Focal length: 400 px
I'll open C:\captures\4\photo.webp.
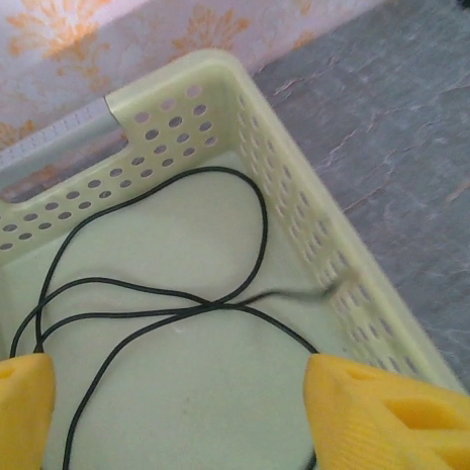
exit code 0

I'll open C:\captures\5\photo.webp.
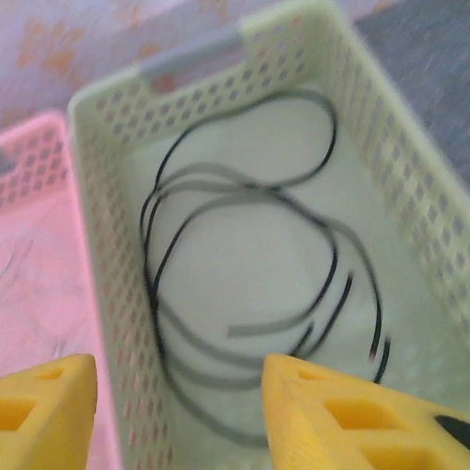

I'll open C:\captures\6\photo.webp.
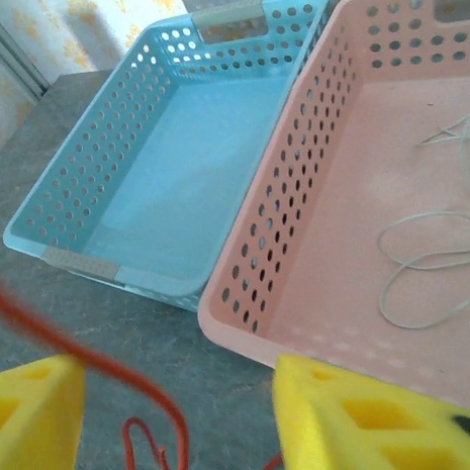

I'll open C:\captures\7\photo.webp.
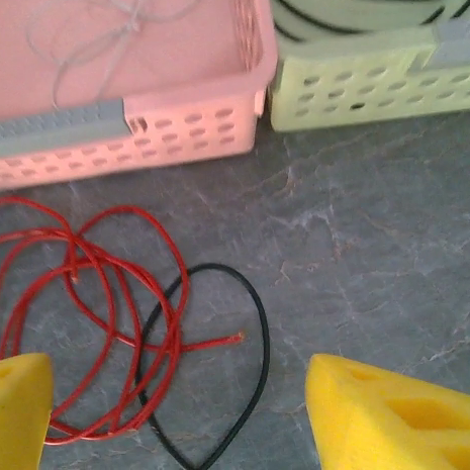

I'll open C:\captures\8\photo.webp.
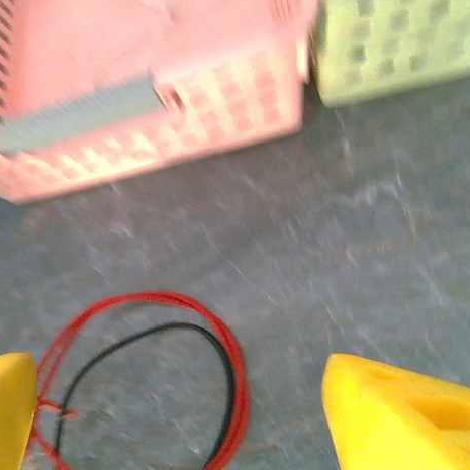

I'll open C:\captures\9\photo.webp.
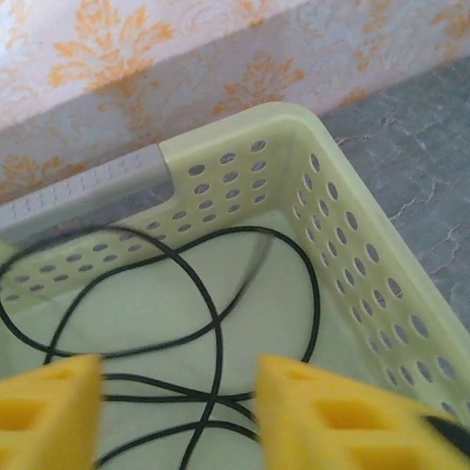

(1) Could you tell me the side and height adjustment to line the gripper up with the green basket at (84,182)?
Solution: 1.6 inches left / 0.6 inches up
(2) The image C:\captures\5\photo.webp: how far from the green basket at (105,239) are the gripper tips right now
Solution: 7.7 inches
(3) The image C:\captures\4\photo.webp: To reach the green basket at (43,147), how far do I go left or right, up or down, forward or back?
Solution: 2.7 inches left / 0.8 inches up / 4.9 inches forward
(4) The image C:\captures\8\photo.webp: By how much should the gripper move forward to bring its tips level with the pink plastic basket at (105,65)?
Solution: 9.1 inches
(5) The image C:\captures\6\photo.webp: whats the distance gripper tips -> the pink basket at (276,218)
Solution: 7.3 inches
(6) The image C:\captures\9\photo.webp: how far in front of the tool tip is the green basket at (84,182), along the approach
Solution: 3.5 inches
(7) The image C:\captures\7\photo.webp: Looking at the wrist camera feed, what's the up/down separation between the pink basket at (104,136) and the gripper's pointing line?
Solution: 1.2 inches up
